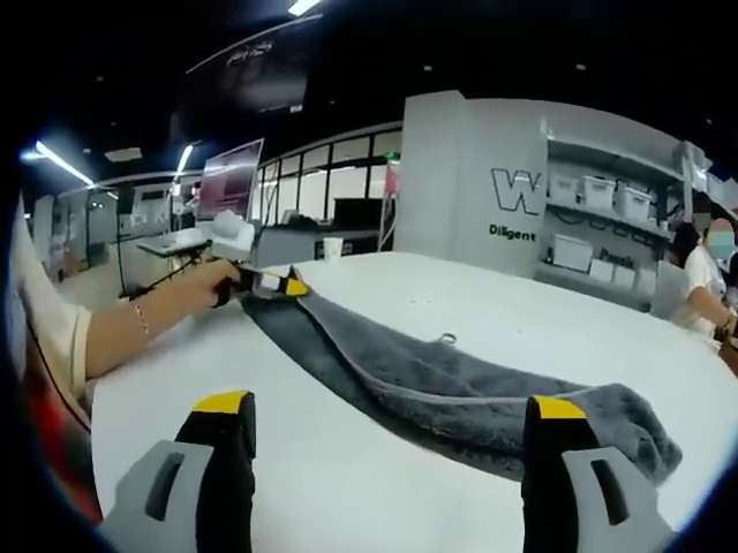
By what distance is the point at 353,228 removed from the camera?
2.814m

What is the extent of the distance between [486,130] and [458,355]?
283.9cm

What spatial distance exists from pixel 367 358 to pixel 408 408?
0.335 ft

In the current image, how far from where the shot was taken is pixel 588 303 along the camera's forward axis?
1.960 feet

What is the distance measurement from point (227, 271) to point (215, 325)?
0.101 m

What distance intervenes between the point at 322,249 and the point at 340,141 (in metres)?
2.880

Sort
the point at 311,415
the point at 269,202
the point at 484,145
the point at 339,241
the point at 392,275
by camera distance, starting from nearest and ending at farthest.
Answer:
the point at 311,415, the point at 392,275, the point at 339,241, the point at 484,145, the point at 269,202

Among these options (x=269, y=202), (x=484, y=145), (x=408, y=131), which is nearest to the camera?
(x=484, y=145)

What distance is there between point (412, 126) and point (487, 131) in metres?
0.925

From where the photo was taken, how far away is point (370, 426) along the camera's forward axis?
19.3 cm

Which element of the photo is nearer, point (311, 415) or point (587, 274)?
point (311, 415)

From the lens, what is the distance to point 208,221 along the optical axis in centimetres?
60.6

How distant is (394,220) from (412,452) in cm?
282.9

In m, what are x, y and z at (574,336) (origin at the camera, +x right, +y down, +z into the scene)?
(0.388, 0.101, 0.370)

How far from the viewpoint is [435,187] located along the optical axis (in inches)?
101.68

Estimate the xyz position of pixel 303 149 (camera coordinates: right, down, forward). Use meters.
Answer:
(-1.677, -2.968, 4.472)

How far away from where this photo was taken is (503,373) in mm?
265

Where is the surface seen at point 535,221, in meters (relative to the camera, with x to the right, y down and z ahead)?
(1.603, -0.676, 2.115)

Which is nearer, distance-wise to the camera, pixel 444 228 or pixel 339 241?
pixel 339 241

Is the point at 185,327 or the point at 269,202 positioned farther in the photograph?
the point at 269,202

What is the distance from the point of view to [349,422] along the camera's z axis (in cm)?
19.6

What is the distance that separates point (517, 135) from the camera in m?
1.993

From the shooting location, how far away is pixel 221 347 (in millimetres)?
278
